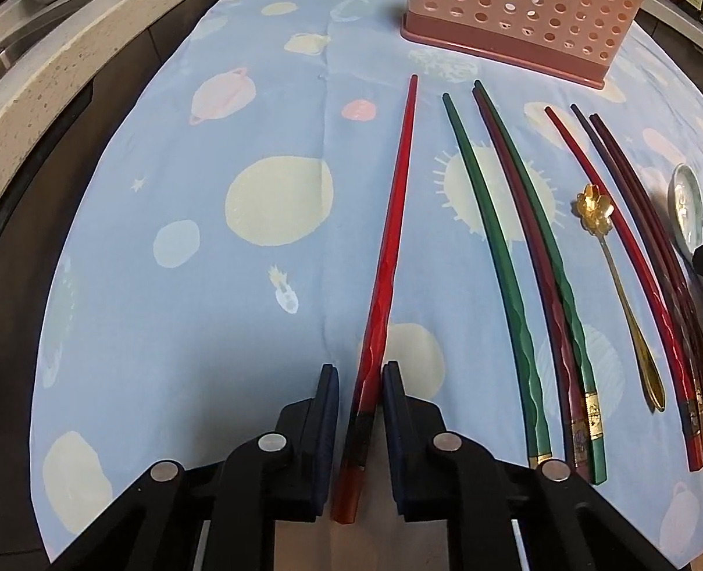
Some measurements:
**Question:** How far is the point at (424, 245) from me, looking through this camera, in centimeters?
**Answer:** Approximately 14.8 centimeters

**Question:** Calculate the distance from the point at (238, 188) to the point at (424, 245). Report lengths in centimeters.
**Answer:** Approximately 9.1 centimeters

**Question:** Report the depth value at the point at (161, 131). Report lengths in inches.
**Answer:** Approximately 7.2 inches

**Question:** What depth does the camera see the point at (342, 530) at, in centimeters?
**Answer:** Approximately 10.2 centimeters

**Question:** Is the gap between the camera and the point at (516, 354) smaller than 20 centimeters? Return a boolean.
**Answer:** True

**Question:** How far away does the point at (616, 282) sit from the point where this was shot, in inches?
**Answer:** Approximately 5.6 inches

